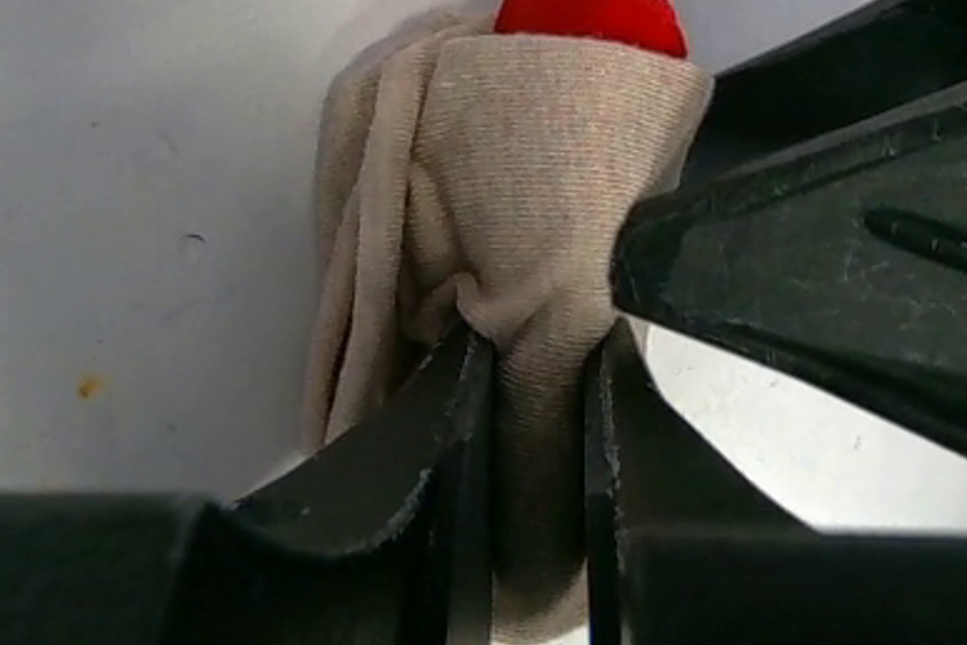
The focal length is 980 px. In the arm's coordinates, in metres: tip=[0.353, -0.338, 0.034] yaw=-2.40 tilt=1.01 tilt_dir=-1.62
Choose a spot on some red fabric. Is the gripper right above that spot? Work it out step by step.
Red fabric: at (590, 3)
Going straight down, the gripper lands at: (448, 297)
Gap right in the image ≈ 0.004 m
Gap up in the image ≈ 0.049 m
Image right, in the arm's axes = (cos(yaw), sin(yaw)) = (cos(-2.40), sin(-2.40)) = (-0.737, -0.675)
Image up, in the arm's axes = (-sin(yaw), cos(yaw)) = (0.675, -0.737)
Move = gap right · image right + gap up · image up = 0.004 · (-0.737, -0.675) + 0.049 · (0.675, -0.737) = (0.030, -0.039) m
Target = tip + move = (0.353, -0.338) + (0.030, -0.039) = (0.383, -0.377) m
Length of the move = √(0.030² + (-0.039)²) = 0.049 m
Lined up (within 0.02 m)? 0.049 ≥ 0.02, so no
